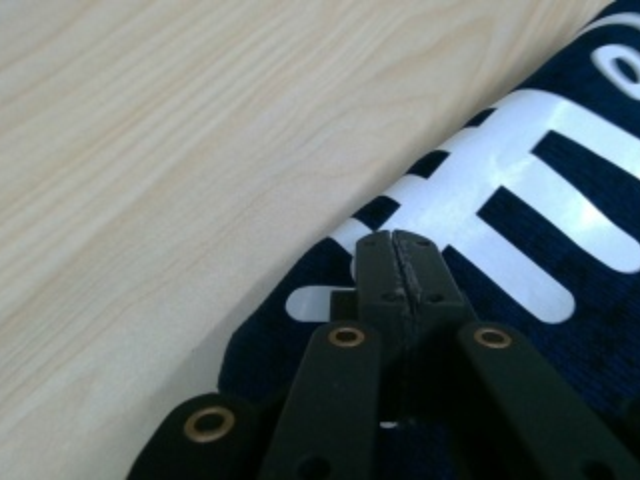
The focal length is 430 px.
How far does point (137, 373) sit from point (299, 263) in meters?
0.057

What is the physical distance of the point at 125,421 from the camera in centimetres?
12.5

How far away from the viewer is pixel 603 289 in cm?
11.7

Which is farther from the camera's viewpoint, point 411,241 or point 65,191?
point 65,191

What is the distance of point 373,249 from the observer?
0.101 metres

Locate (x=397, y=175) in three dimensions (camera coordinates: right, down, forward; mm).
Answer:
(29, -24, 159)

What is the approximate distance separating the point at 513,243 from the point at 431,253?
0.042m

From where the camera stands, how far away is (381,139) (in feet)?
0.542

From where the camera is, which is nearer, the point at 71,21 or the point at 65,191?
the point at 65,191

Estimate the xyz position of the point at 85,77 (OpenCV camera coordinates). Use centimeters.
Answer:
(-8.8, -6.2, 16.9)

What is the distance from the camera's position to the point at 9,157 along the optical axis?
15.5 cm

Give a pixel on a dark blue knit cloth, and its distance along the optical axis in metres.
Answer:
[631,301], 0.115 metres

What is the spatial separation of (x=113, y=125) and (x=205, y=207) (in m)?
0.048

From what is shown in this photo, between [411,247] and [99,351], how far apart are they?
0.318 ft

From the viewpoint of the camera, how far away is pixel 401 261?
0.313 feet

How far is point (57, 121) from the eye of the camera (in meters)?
0.161

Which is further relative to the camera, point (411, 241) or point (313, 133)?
point (313, 133)

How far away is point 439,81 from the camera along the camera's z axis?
0.178m
